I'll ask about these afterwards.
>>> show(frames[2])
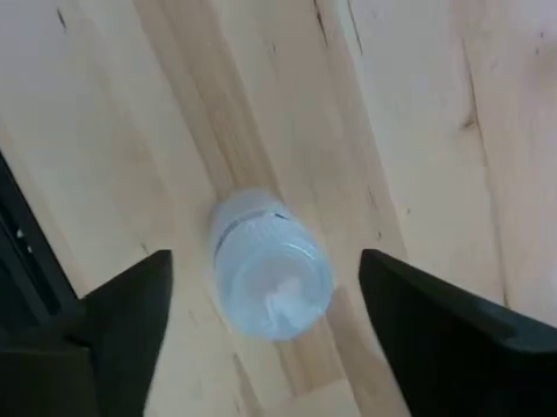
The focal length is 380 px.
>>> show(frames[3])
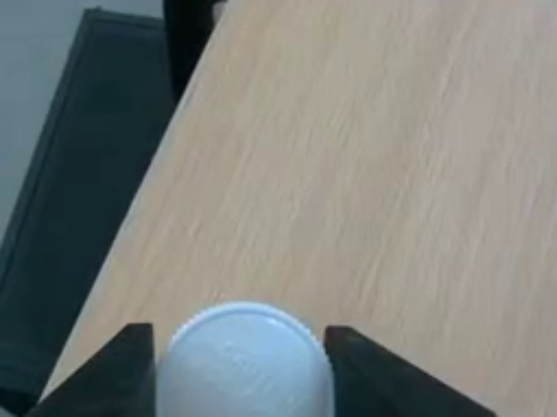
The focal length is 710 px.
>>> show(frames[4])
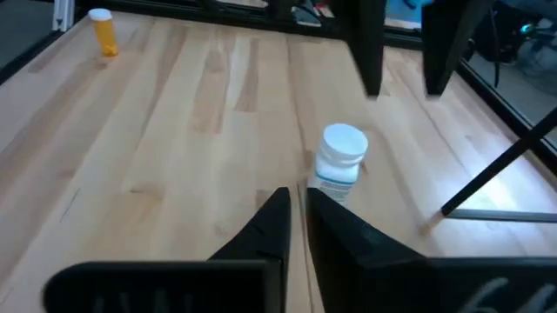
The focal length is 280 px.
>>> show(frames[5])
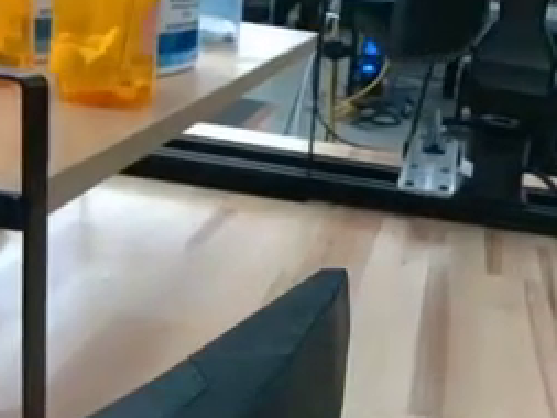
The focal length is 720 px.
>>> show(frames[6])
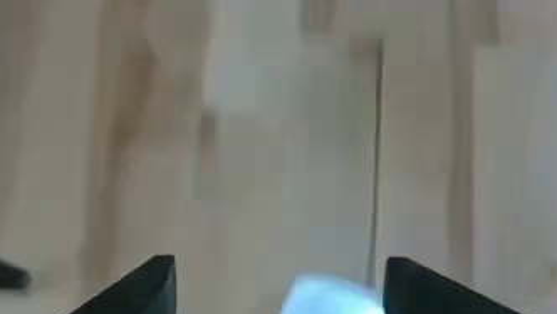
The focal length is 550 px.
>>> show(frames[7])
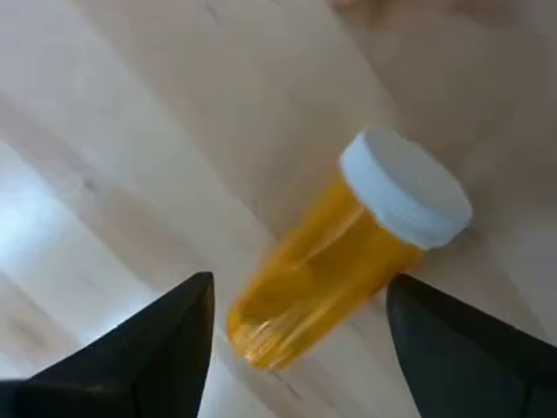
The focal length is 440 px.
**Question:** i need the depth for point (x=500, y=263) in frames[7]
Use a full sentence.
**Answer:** The camera is separated from point (x=500, y=263) in frames[7] by 0.117 m.

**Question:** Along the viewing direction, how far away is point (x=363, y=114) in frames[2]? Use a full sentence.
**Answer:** The distance from the camera to point (x=363, y=114) in frames[2] is 0.159 m.

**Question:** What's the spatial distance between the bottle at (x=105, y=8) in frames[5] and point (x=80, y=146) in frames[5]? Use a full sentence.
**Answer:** distance from the bottle at (x=105, y=8) in frames[5] to point (x=80, y=146) in frames[5] is roughly 0.075 m

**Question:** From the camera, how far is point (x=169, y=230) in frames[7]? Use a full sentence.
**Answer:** Point (x=169, y=230) in frames[7] lies at roughly 0.133 m from the camera.

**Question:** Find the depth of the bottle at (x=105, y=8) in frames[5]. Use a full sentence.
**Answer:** The camera is separated from the bottle at (x=105, y=8) in frames[5] by 0.309 m.

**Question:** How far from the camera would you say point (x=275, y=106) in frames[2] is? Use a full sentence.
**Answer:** The camera is separated from point (x=275, y=106) in frames[2] by 0.153 m.

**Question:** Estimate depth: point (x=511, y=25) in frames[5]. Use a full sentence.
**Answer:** From the look of it, point (x=511, y=25) in frames[5] is 0.540 m from the camera.

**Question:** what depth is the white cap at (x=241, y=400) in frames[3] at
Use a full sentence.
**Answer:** The white cap at (x=241, y=400) in frames[3] appears at a camera distance of 0.098 m.

